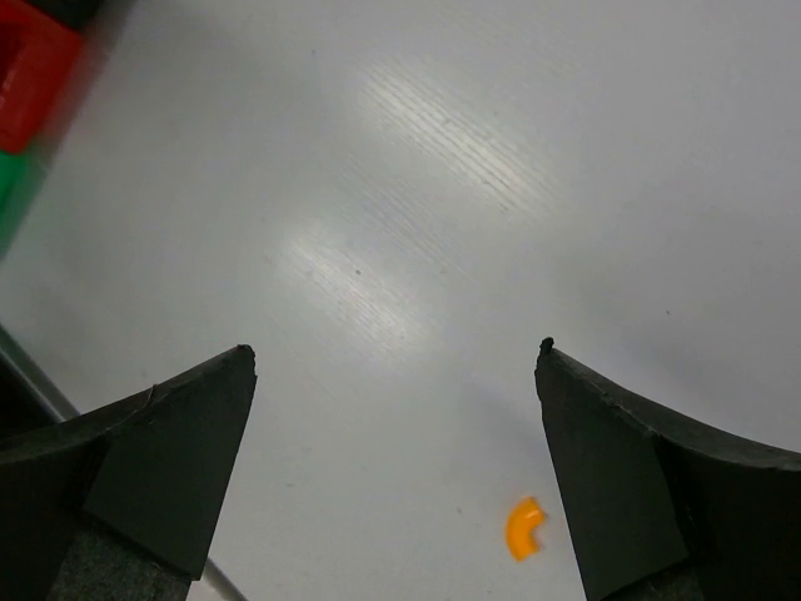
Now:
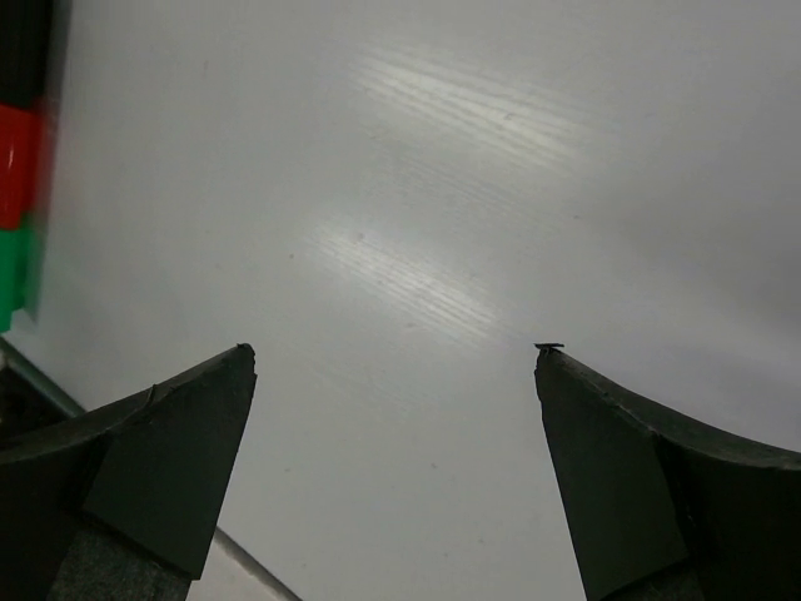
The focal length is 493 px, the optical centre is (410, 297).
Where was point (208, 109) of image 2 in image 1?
[303, 100]
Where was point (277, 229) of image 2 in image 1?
[350, 242]
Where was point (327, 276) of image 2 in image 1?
[394, 303]
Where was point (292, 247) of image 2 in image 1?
[362, 264]
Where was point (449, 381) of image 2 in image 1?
[500, 434]
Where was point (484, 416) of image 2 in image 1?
[527, 475]
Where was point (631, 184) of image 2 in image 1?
[726, 300]
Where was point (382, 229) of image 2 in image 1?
[469, 274]
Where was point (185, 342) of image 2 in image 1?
[201, 328]
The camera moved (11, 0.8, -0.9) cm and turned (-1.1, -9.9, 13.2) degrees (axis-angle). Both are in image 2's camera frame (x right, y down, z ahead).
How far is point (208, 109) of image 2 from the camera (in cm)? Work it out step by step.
In image 1: (303, 100)
Lens distortion: small
With the camera's turn undone = (303, 100) rotated by (1.1, 9.9, -13.2) degrees = (347, 114)
Parallax in x = 347 - 208 = 139 px
Pixels from centre = 347 - 410 = -63 px
Depth = (focal length * move right - pixels from centre * move ahead) / parallax = (493 * 11 - (-63) * (-0.9)) / 139 = (5423 - 56.7) / 139 = 5366.3 / 139 = 38.6 cm
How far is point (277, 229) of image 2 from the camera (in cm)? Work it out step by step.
In image 1: (350, 242)
Lens distortion: small
With the camera's turn undone = (350, 242) rotated by (1.1, 9.9, -13.2) degrees = (423, 238)
Parallax in x = 423 - 277 = 146 px
Pixels from centre = 423 - 410 = 13 px
Depth = (focal length * move right - pixels from centre * move ahead) / parallax = (493 * 11 - 13 * (-0.9)) / 146 = (5423 - (-11.7)) / 146 = 5434.7 / 146 = 37.2 cm
